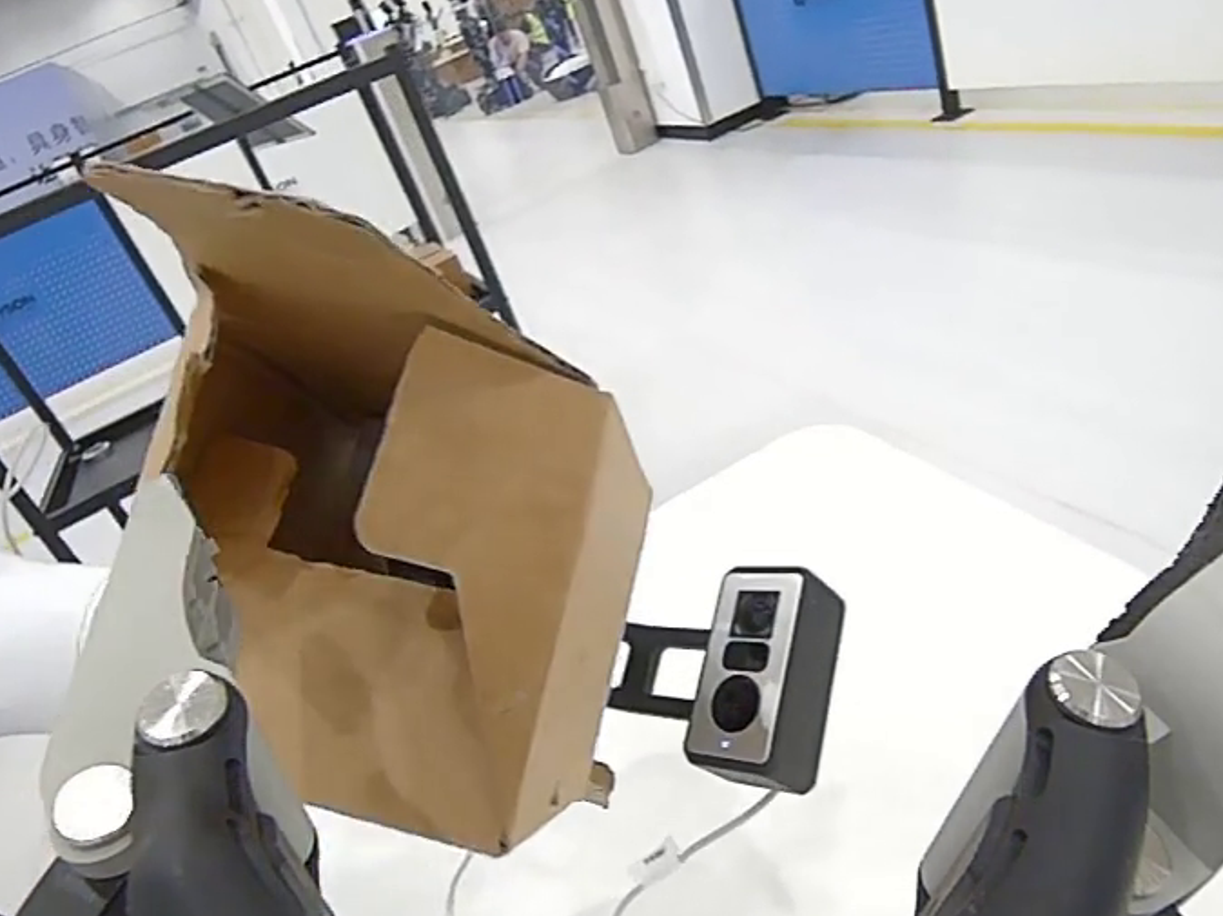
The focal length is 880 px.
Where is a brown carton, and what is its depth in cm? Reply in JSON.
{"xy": [416, 496], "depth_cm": 13.7}
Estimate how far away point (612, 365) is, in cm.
276.1
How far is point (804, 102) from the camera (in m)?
4.557
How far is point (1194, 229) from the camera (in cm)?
232.2
